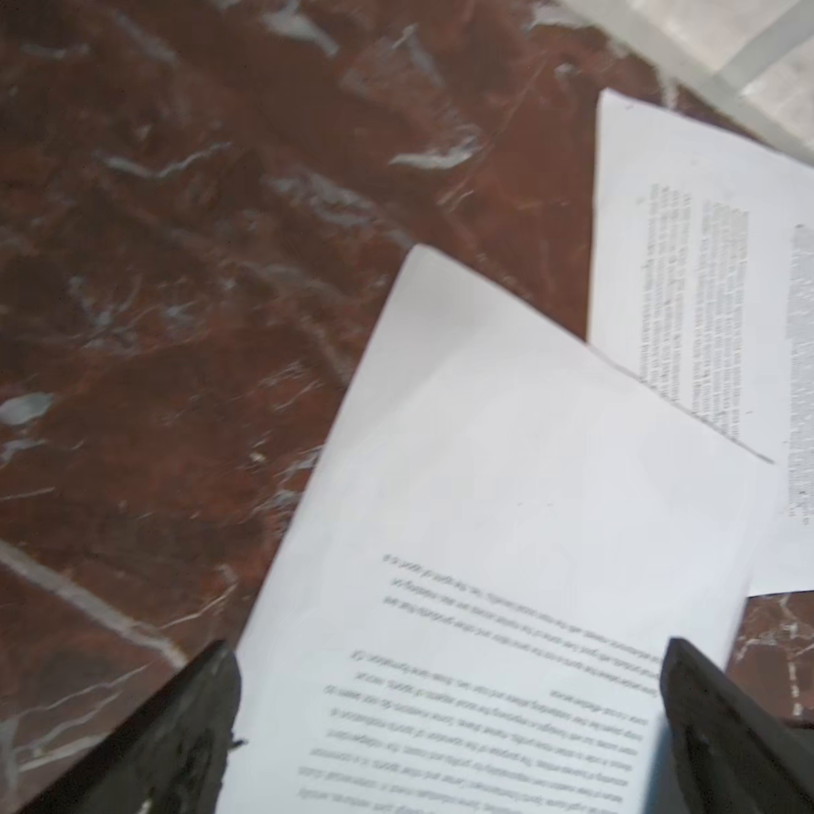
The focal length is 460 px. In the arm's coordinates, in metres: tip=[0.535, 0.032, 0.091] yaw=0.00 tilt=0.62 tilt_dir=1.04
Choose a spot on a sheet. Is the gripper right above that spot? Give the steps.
Sheet: at (785, 292)
Going straight down, the gripper lands at: (375, 572)
Offset right in the image ≈ 0.208 m
Offset up in the image ≈ 0.112 m
Image right, in the arm's axes = (cos(yaw), sin(yaw)) = (cos(0.00), sin(0.00)) = (1.000, 0.000)
Image up, in the arm's axes = (-sin(yaw), cos(yaw)) = (0.000, 1.000)
Move = offset right × image right + offset up × image up = 0.208 × (1.000, 0.000) + 0.112 × (0.000, 1.000) = (0.208, 0.112) m
New position = tip + move = (0.535, 0.032) + (0.208, 0.112) = (0.743, 0.144) m
Length of the move = √(0.208² + 0.112²) = 0.236 m
Lined up (within 0.02 m)? 0.236 ≥ 0.02, so no
